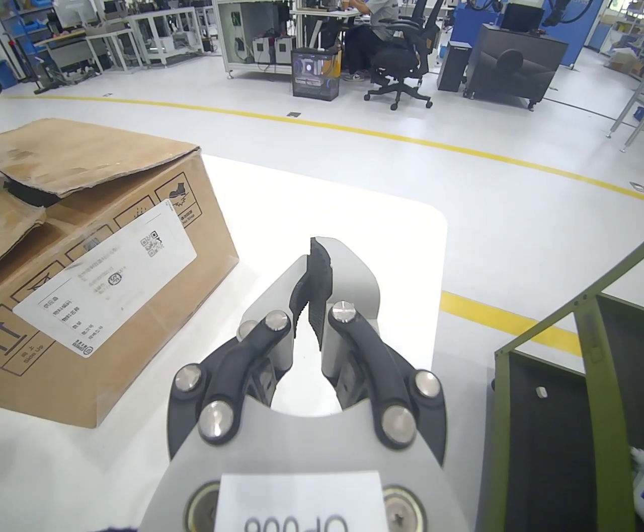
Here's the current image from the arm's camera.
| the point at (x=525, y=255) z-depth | 1130 mm |
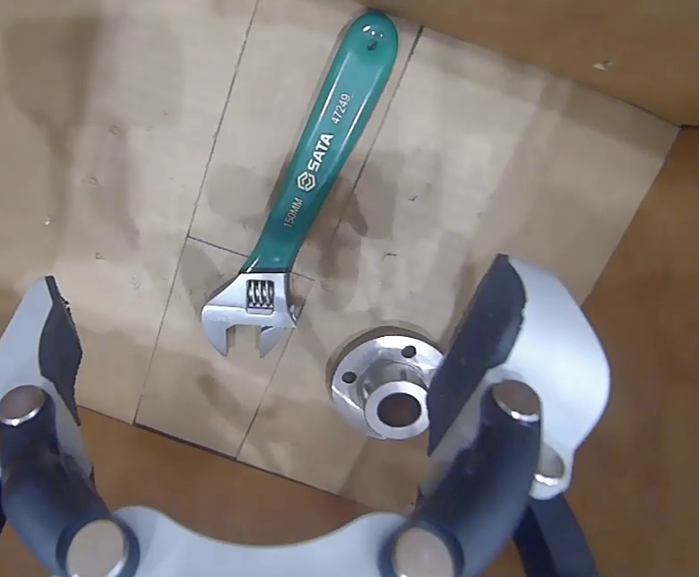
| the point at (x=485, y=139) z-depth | 170 mm |
